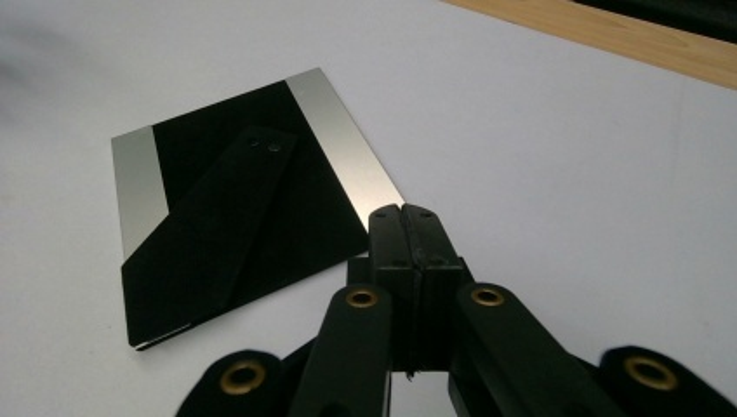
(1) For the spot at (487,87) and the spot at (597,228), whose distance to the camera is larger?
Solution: Farther: the spot at (487,87)
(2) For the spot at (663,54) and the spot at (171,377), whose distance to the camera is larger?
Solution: Farther: the spot at (663,54)
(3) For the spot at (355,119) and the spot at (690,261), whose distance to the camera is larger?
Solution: Farther: the spot at (355,119)
